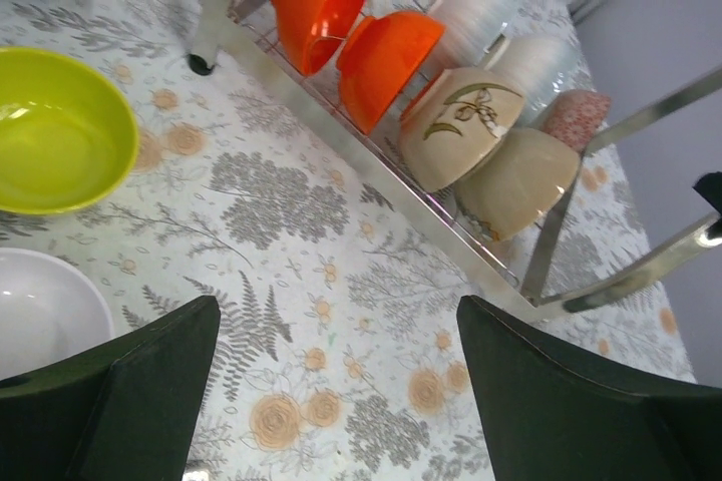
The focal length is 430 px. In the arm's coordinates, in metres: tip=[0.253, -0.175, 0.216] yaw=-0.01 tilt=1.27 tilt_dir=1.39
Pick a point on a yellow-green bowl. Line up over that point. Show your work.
Yellow-green bowl: at (30, 129)
Spot straight below the gripper: (208, 354)
Offset right in the image ≈ -0.139 m
Offset up in the image ≈ 0.143 m
Image right, in the arm's axes = (cos(yaw), sin(yaw)) = (cos(-0.01), sin(-0.01)) = (1.000, -0.010)
Image up, in the arm's axes = (-sin(yaw), cos(yaw)) = (0.010, 1.000)
Move = offset right × image right + offset up × image up = -0.139 × (1.000, -0.010) + 0.143 × (0.010, 1.000) = (-0.138, 0.144) m
Goal = tip + move = (0.253, -0.175) + (-0.138, 0.144) = (0.115, -0.031) m
Distance to move = √((-0.138)² + 0.144²) = 0.199 m
Lined up before moving (within 0.02 m)? 0.199 ≥ 0.02, so no
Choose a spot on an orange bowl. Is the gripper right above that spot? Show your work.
Orange bowl: at (390, 42)
Spot straight below the gripper: (208, 354)
Offset right in the image ≈ 0.081 m
Offset up in the image ≈ 0.220 m
Image right, in the arm's axes = (cos(yaw), sin(yaw)) = (cos(-0.01), sin(-0.01)) = (1.000, -0.010)
Image up, in the arm's axes = (-sin(yaw), cos(yaw)) = (0.010, 1.000)
Move = offset right × image right + offset up × image up = 0.081 × (1.000, -0.010) + 0.220 × (0.010, 1.000) = (0.083, 0.219) m
Goal = tip + move = (0.253, -0.175) + (0.083, 0.219) = (0.336, 0.044) m
Distance to move = √(0.083² + 0.219²) = 0.234 m
Lined up (within 0.02 m)? 0.234 ≥ 0.02, so no
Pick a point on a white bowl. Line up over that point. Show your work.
White bowl: at (15, 315)
Spot straight below the gripper: (208, 354)
Offset right in the image ≈ -0.120 m
Offset up in the image ≈ 0.016 m
Image right, in the arm's axes = (cos(yaw), sin(yaw)) = (cos(-0.01), sin(-0.01)) = (1.000, -0.010)
Image up, in the arm's axes = (-sin(yaw), cos(yaw)) = (0.010, 1.000)
Move = offset right × image right + offset up × image up = -0.120 × (1.000, -0.010) + 0.016 × (0.010, 1.000) = (-0.120, 0.017) m
Goal = tip + move = (0.253, -0.175) + (-0.120, 0.017) = (0.133, -0.158) m
Distance to move = √((-0.120)² + 0.017²) = 0.121 m
Lined up before moving (within 0.02 m)? 0.121 ≥ 0.02, so no
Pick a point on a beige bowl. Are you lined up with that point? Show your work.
Beige bowl: at (514, 187)
Spot straight below the gripper: (208, 354)
Offset right in the image ≈ 0.192 m
Offset up in the image ≈ 0.125 m
Image right, in the arm's axes = (cos(yaw), sin(yaw)) = (cos(-0.01), sin(-0.01)) = (1.000, -0.010)
Image up, in the arm's axes = (-sin(yaw), cos(yaw)) = (0.010, 1.000)
Move = offset right × image right + offset up × image up = 0.192 × (1.000, -0.010) + 0.125 × (0.010, 1.000) = (0.193, 0.123) m
Goal = tip + move = (0.253, -0.175) + (0.193, 0.123) = (0.446, -0.052) m
Distance to move = √(0.193² + 0.123²) = 0.229 m
Lined up (within 0.02 m)? 0.229 ≥ 0.02, so no
